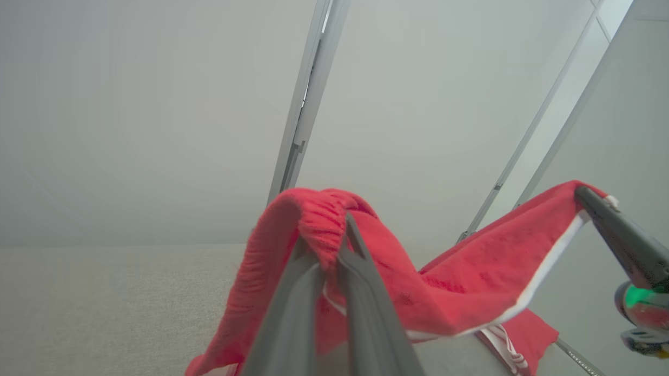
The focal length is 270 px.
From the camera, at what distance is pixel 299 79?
663mm

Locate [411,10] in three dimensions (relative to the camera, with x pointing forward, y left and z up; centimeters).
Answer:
(72.2, -20.7, 47.6)

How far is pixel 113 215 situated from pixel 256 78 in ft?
1.424

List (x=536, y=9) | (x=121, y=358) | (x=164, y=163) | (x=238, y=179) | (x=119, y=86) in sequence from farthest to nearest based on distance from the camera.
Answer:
(x=536, y=9)
(x=238, y=179)
(x=164, y=163)
(x=119, y=86)
(x=121, y=358)

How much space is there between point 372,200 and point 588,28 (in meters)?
1.142

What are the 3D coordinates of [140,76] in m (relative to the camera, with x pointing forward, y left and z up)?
(0.495, 0.362, 0.209)

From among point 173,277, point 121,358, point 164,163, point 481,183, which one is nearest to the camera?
point 121,358

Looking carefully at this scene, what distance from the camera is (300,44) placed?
62.9cm

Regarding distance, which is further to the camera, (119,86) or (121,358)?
(119,86)

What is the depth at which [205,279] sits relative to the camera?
35.4cm

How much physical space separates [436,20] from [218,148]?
0.695 meters

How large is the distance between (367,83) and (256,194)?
0.434 metres

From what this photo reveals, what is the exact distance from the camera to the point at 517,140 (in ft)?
4.092

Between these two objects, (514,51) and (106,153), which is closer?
(106,153)

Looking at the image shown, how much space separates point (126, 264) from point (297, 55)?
0.542 m

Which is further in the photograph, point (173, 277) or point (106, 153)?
point (106, 153)

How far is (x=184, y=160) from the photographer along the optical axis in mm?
591

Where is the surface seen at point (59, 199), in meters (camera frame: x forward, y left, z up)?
(0.500, 0.540, -0.022)

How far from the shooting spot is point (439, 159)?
1023mm

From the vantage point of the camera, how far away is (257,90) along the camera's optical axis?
620 millimetres

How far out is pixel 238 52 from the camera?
0.569 metres

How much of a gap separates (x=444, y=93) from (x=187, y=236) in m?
0.889

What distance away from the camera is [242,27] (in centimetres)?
55.4
